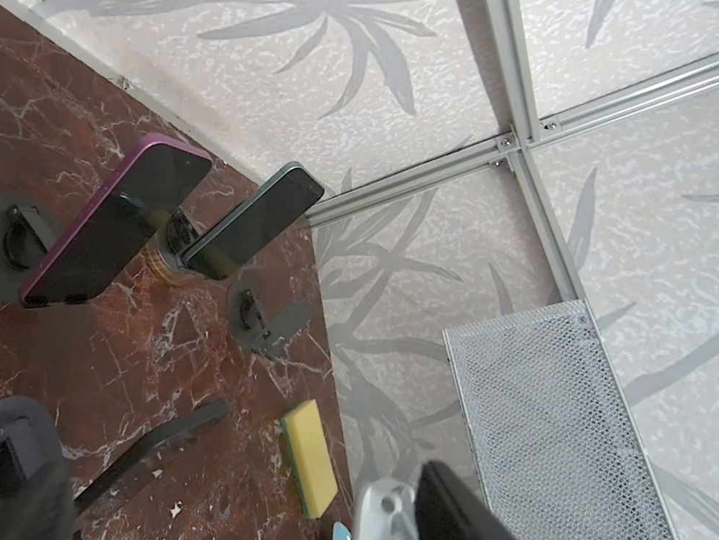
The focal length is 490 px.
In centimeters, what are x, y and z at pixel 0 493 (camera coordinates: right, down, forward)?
(-22.7, 13.4, 28.3)

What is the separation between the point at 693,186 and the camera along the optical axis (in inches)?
30.96

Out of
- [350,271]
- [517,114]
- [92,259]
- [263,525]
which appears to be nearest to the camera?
[92,259]

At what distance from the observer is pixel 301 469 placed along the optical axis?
2.093ft

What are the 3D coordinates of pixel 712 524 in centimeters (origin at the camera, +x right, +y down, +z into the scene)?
(39.5, 27.0, 72.1)

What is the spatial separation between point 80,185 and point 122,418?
0.196 meters

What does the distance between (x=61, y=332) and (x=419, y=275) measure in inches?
24.78

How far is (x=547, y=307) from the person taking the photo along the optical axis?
2.447ft

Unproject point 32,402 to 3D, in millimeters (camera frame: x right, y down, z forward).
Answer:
(-232, 90, 317)

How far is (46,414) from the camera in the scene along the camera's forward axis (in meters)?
0.327

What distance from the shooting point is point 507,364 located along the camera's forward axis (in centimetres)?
71.0

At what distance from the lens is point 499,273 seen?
84.9 cm

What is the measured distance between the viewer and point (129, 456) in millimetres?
222

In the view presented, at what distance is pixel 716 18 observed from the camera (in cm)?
71.2

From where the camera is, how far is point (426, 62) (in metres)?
0.654

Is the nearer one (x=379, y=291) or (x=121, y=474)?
(x=121, y=474)

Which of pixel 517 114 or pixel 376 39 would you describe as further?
pixel 517 114

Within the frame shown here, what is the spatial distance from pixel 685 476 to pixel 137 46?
0.815 meters

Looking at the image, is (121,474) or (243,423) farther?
(243,423)

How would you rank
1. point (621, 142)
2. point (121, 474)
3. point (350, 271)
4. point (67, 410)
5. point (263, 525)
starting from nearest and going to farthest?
point (121, 474) → point (67, 410) → point (263, 525) → point (621, 142) → point (350, 271)

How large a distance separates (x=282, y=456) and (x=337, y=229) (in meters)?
0.436

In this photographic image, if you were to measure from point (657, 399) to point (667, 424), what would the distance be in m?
0.029

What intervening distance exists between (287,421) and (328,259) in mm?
368
